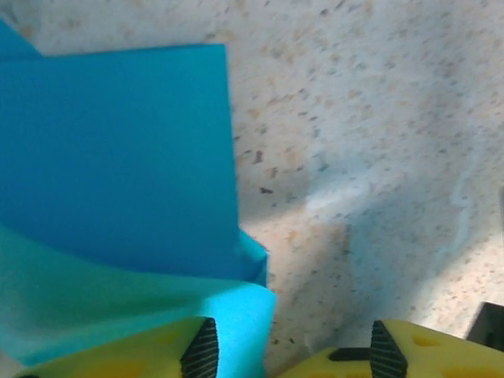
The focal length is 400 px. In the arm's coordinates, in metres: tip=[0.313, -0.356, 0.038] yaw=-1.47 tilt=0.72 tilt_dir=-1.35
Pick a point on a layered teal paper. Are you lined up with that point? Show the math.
Layered teal paper: pixel (98, 159)
Going straight down, the gripper lands at: (245, 295)
Error right in the picture ≈ -0.029 m
Error up in the picture ≈ 0.044 m
Picture right, in the arm's axes = (cos(yaw), sin(yaw)) = (cos(-1.47), sin(-1.47)) = (0.101, -0.995)
Picture up, in the arm's axes = (-sin(yaw), cos(yaw)) = (0.995, 0.101)
Move = error right * picture right + error up * picture up = -0.029 * (0.101, -0.995) + 0.044 * (0.995, 0.101) = (0.041, 0.033) m
Target = tip + move = (0.313, -0.356) + (0.041, 0.033) = (0.354, -0.323) m
Length of the move = sqrt(0.041^2 + 0.033^2) = 0.053 m
Lined up (within 0.02 m)? 0.053 >= 0.02, so no
